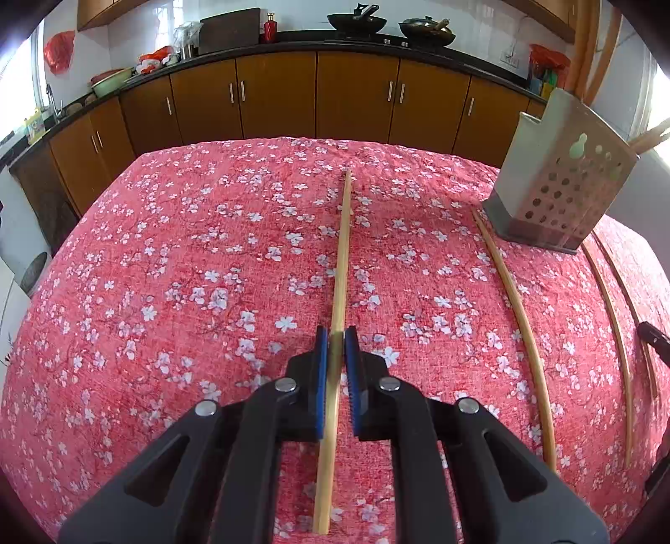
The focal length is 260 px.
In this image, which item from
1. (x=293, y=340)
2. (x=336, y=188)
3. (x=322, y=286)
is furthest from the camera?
(x=336, y=188)

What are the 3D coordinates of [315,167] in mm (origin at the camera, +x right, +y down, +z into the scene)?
(-18, -105, 241)

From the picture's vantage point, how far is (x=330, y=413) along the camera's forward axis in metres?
0.10

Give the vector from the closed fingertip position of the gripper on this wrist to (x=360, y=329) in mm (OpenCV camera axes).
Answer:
(14, -5, 6)

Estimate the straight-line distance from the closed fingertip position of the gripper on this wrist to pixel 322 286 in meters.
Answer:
0.04

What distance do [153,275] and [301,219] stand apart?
0.12 metres

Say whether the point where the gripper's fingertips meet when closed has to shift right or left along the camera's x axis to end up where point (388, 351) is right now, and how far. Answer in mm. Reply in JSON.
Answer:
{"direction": "right", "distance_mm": 29}

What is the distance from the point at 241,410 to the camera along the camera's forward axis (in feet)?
0.23

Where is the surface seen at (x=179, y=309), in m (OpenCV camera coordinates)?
(-0.095, 0.022, 0.136)

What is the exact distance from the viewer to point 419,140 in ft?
3.92

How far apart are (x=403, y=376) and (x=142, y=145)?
175.7 centimetres

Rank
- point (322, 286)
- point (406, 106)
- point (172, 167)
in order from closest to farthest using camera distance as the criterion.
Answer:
1. point (322, 286)
2. point (172, 167)
3. point (406, 106)

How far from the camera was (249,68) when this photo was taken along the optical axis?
868 mm

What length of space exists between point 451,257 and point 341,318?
0.10 meters

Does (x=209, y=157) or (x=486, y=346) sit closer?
(x=486, y=346)

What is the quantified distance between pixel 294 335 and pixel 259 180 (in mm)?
157

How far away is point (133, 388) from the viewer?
0.10m

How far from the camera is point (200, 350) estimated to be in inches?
4.80

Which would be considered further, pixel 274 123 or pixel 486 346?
pixel 274 123

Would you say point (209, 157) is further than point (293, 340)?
Yes

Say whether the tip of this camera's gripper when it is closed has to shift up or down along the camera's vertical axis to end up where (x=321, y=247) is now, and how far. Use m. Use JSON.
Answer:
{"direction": "up", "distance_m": 0.052}

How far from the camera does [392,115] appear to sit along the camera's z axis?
1.09 m

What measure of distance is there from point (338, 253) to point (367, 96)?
3.938 feet

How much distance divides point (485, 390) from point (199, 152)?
36.4 centimetres

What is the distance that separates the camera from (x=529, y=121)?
132 millimetres

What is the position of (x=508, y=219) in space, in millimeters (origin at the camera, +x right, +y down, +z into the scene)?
(152, -47, 183)

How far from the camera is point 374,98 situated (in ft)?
3.35
